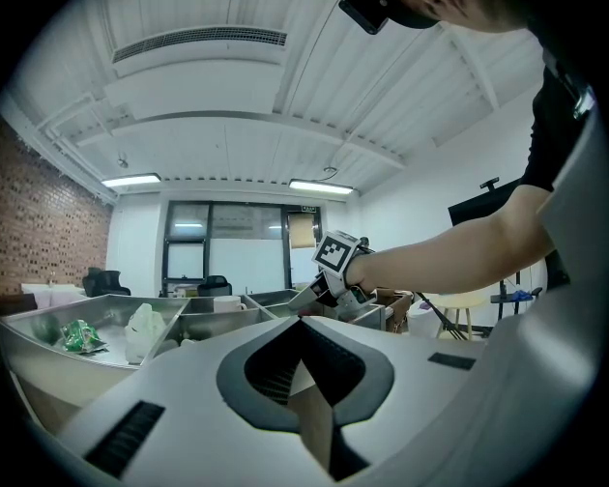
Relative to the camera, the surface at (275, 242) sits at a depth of 3.26 m.
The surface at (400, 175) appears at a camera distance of 2.49 m.
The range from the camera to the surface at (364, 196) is 3.44 m.
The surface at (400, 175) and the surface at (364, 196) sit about 1.06 m from each other.
